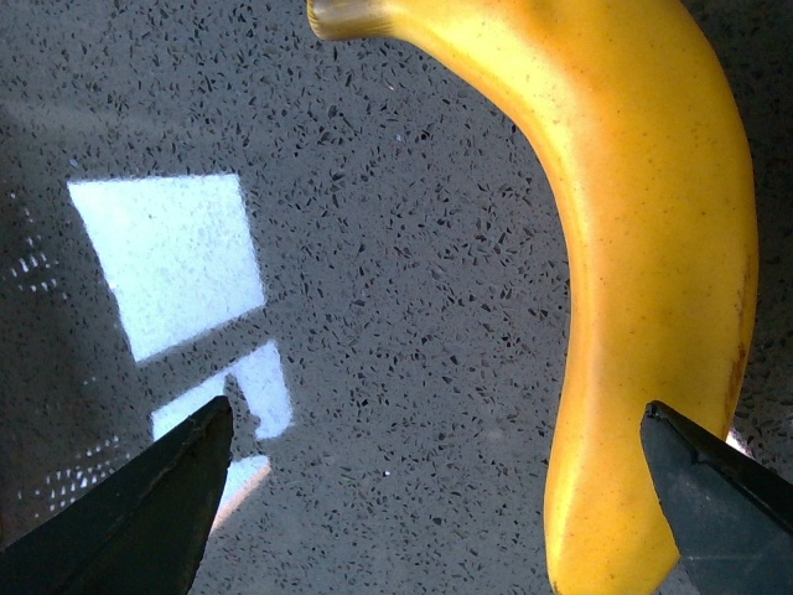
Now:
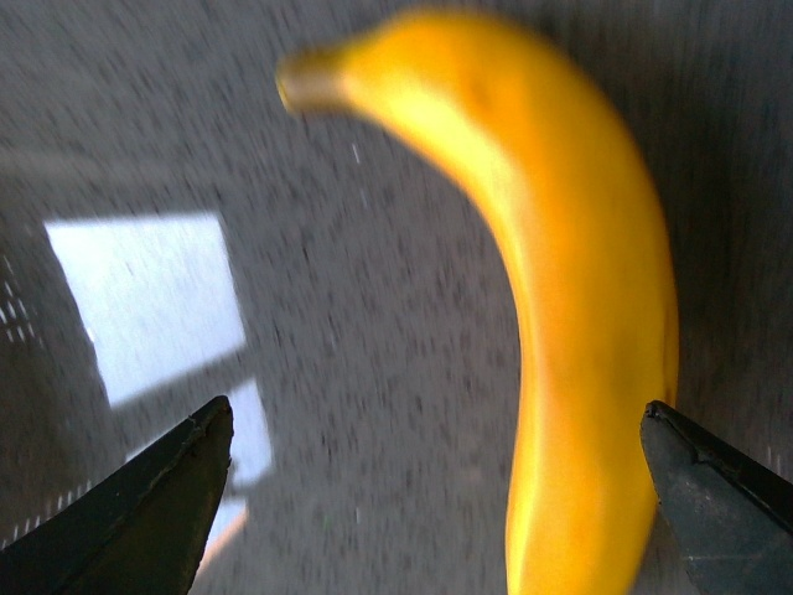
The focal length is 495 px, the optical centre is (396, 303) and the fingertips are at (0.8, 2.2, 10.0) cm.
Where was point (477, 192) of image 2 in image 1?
[531, 126]
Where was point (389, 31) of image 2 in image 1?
out of view
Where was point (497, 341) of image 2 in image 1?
[543, 295]
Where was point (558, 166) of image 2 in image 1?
[631, 92]
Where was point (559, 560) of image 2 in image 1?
[605, 530]
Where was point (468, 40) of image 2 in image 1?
out of view
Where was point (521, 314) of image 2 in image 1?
[573, 265]
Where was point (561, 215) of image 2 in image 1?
[633, 149]
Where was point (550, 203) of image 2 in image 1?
[620, 136]
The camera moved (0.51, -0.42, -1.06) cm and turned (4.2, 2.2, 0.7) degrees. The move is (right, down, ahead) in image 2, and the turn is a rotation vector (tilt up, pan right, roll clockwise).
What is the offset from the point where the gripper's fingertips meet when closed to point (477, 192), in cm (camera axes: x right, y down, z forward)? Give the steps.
Match in image 1: (531, 126)
Lens distortion: small
With the camera's turn undone = (531, 126) rotated by (-4.2, -2.2, -0.7) degrees = (506, 166)
Shift in x = 506 - 477 = 29 px
Pixels from centre = 506 - 396 = 110 px
Depth = (focal length · move right - pixels from centre · move ahead) / shift = (495 · 0.51 - 110 · (-1.06)) / 29 = (252.45 - (-116.6)) / 29 = 369.05 / 29 = 12.7 cm
Right of the camera = (x - centre x) · depth / focal length = (477 - 396) · 12.7 / 495 = 2.1 cm
Down from the camera = (y - centre y) · depth / focal length = (192 - 303) · 12.7 / 495 = -2.8 cm
Offset = (right, down, depth) - fingertips = (2.1, -2.8, 12.7) - (0.8, 2.2, 10.0) = (1.3, -5.0, 2.7) cm
Between the fingers? no
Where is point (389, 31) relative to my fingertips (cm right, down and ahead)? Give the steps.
Match in image 1: out of view, so can't triangulate
Depth ≈ 12.9 cm
Right of the camera = (x - centre x) · depth / focal length = (389 - 396) · 12.9 / 495 = -0.2 cm
Down from the camera = (y - centre y) · depth / focal length = (31 - 303) · 12.9 / 495 = -7.1 cm
Offset = (right, down, depth) - fingertips = (-0.2, -7.1, 12.9) - (0.8, 2.2, 10.0) = (-1.0, -9.3, 2.9) cm
Between the fingers? no
